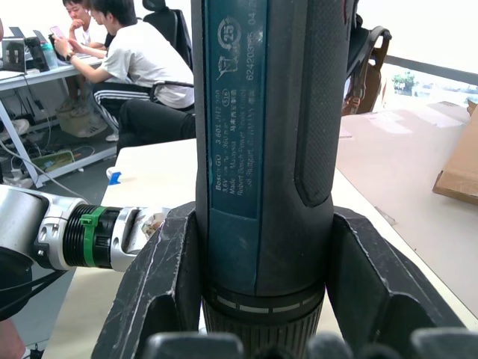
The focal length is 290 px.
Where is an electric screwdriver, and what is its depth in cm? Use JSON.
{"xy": [271, 57], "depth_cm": 5.8}
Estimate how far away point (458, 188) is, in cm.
41.4
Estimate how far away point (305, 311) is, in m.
0.08
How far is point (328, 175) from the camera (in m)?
0.07
